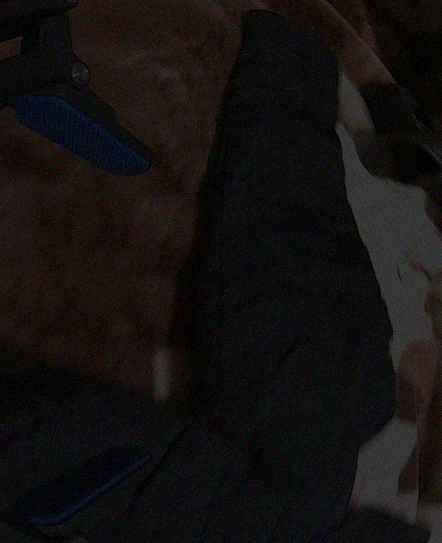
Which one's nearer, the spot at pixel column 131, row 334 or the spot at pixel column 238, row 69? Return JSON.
{"answer": "spot at pixel column 131, row 334"}

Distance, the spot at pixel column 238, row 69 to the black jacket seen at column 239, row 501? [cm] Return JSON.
{"answer_cm": 34.8}

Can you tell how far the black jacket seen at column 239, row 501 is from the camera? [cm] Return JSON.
{"answer_cm": 20.3}

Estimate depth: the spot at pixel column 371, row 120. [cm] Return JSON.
{"answer_cm": 34.5}

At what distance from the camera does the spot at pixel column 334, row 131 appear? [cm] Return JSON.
{"answer_cm": 28.1}

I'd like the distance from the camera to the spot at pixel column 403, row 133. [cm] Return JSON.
{"answer_cm": 29.3}

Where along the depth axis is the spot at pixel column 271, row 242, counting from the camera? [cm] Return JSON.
{"answer_cm": 22.5}

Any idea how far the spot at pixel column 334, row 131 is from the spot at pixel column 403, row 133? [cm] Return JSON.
{"answer_cm": 8.8}

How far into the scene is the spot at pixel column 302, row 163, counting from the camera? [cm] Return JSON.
{"answer_cm": 25.2}

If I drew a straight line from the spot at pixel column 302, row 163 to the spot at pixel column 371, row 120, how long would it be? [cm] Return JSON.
{"answer_cm": 18.0}

